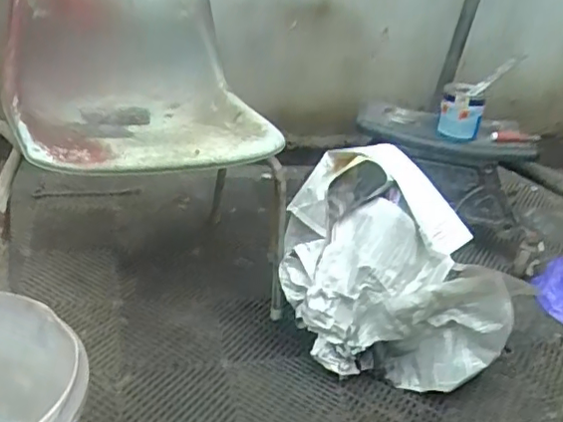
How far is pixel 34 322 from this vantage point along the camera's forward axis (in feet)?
2.523

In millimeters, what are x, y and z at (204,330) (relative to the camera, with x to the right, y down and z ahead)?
(-162, 253, 1266)

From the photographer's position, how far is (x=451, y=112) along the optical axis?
141.5cm

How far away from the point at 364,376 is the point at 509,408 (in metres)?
0.279

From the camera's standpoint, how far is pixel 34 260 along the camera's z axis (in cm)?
128.9

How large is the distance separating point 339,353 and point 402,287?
0.170 m

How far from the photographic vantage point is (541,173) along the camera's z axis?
1.408m

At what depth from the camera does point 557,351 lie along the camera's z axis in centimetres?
131.1

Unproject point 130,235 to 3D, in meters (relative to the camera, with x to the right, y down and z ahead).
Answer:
(-0.386, 0.062, 1.524)

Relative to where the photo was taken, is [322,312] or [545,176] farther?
[545,176]

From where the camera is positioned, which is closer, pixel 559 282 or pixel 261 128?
pixel 261 128

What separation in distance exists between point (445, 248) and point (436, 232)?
3.7cm

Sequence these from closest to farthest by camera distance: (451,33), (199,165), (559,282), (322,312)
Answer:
(199,165) < (322,312) < (559,282) < (451,33)

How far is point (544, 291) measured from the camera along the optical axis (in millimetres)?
1358

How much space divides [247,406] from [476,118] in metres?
0.838

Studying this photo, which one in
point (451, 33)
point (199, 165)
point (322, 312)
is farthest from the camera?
point (451, 33)

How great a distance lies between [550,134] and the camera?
2353 millimetres

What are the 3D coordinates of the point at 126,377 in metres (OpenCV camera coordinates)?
(-0.279, 0.299, 1.073)

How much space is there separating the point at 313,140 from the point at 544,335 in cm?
96.6

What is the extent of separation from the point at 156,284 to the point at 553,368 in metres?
0.893

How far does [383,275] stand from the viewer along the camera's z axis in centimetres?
105.8

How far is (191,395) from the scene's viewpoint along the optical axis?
1.073 meters

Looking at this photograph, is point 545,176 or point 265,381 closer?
point 265,381
